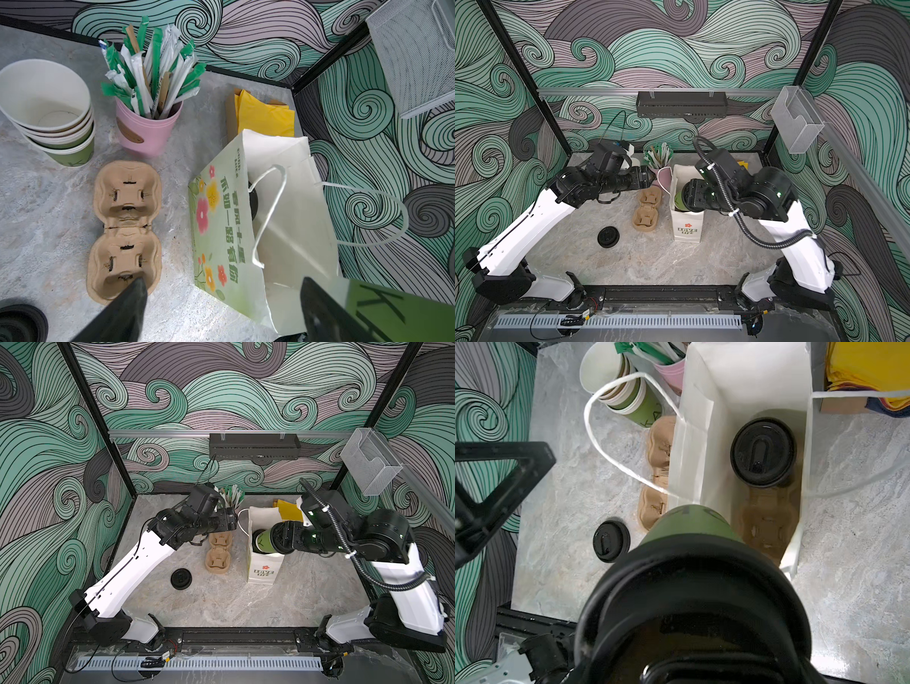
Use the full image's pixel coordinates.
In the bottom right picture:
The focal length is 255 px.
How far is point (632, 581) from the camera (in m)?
0.081
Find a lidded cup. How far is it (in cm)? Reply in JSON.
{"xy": [764, 452], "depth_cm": 33.9}
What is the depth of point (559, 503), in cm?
66.6
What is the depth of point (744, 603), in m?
0.073
